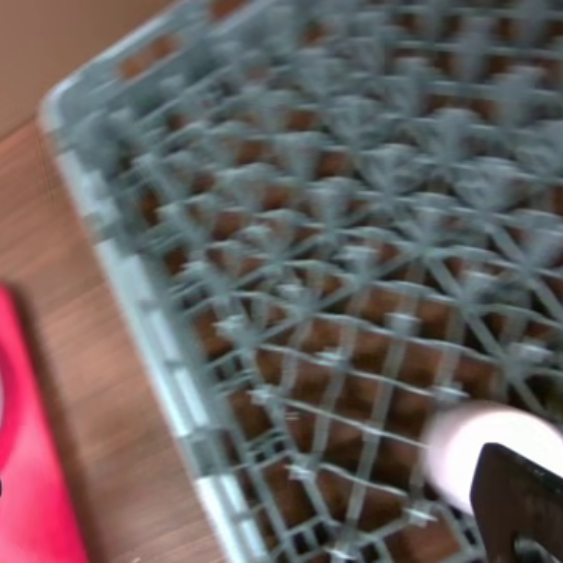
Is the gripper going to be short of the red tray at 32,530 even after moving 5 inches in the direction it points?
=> yes
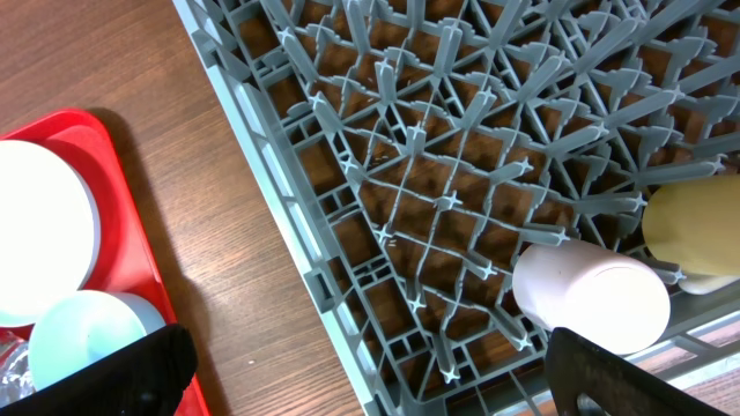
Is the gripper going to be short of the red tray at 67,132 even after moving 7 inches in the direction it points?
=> yes
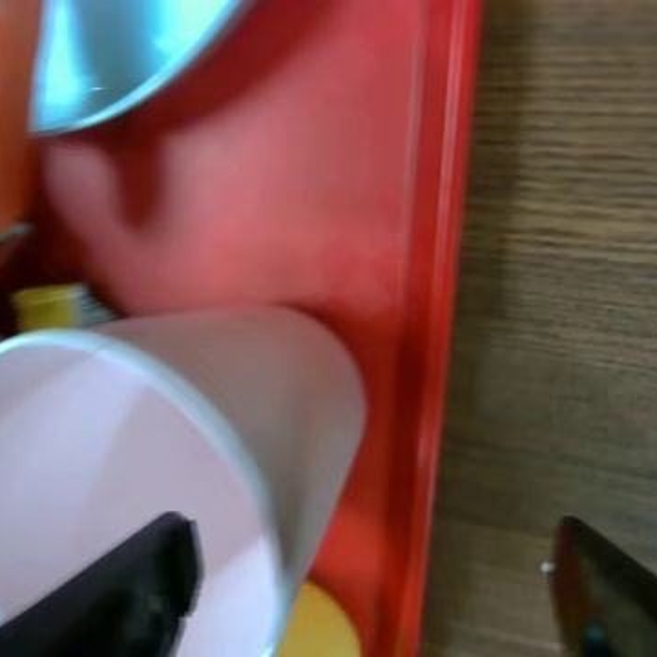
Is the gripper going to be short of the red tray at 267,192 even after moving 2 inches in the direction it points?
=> yes
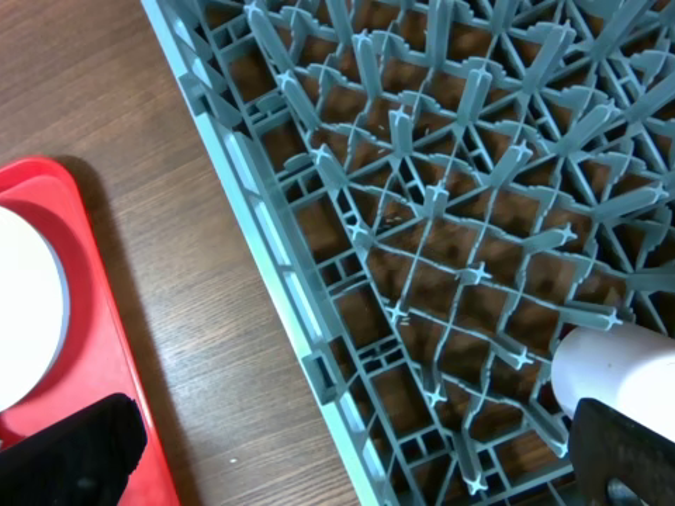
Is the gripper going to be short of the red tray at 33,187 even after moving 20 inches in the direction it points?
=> no
